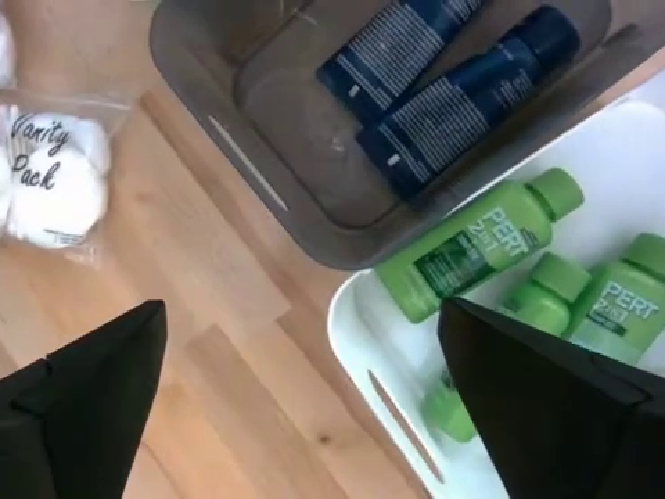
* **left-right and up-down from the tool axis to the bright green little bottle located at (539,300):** Right 11.2 cm, down 3.9 cm
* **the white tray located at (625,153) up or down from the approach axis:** Up
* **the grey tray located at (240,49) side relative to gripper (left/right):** Left
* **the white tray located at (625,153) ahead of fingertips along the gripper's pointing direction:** 12.8 cm
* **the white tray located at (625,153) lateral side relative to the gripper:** Right
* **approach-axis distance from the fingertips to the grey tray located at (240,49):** 17.8 cm
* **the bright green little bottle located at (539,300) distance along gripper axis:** 8.8 cm
